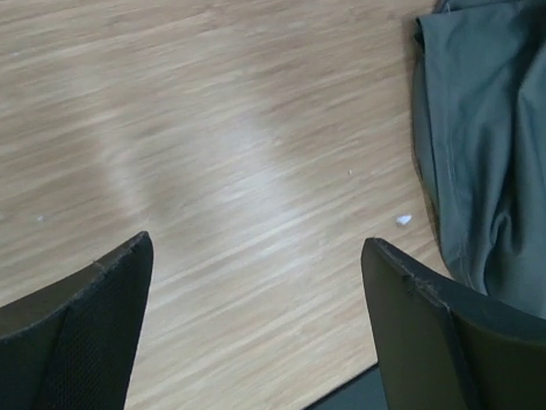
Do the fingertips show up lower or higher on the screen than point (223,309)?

higher

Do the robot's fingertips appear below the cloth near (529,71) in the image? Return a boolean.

true

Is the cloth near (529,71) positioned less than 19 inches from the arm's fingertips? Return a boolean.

true

